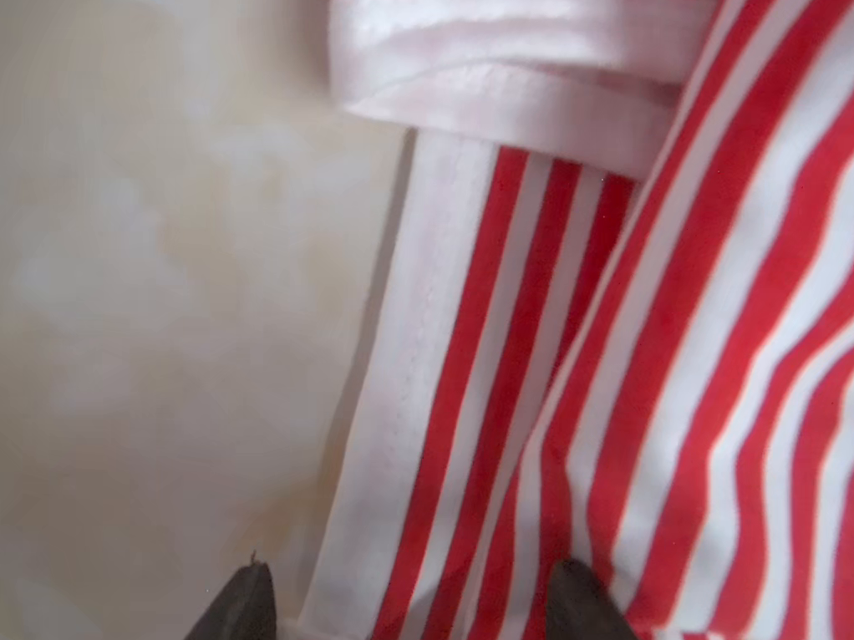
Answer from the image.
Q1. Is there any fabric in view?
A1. Yes, there is fabric in view.

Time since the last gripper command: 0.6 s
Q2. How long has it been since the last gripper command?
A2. It has been 0.6 s since the last gripper command.

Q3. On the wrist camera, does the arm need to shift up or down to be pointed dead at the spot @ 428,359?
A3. up

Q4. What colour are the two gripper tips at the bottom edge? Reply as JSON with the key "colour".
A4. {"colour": "dark grey"}

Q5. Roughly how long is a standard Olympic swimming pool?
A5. A standard Olympic swimming pool is 50 metres long.

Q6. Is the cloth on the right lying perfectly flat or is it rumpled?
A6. Rumpled, with folds

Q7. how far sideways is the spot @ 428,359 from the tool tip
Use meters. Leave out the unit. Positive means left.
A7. -0.006

